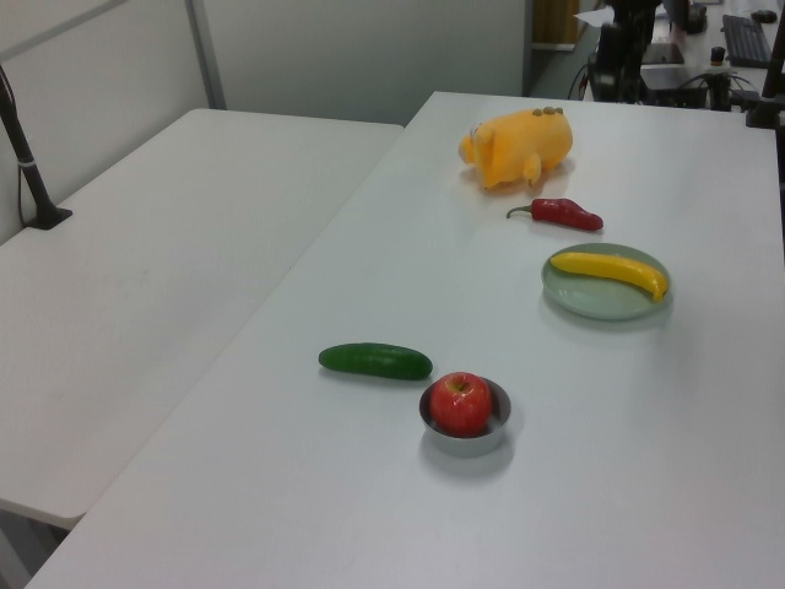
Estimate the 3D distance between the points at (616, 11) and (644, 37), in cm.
7.7
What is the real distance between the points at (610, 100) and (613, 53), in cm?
7.2
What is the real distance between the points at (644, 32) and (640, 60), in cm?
5.6
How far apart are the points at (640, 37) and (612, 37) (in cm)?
10.7
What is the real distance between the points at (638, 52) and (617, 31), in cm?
12.7
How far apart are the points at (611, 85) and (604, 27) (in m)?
0.08
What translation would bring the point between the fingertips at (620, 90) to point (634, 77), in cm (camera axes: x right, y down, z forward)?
2.8, -2.4, 2.4
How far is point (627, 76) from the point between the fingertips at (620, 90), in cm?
4.4
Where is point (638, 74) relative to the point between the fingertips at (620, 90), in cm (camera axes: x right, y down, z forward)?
3.2, -2.8, 1.8
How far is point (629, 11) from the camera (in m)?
0.94
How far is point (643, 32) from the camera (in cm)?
99.3
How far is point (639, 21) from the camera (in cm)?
98.2
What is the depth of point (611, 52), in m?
0.94
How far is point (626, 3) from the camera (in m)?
0.94
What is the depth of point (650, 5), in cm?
93.7
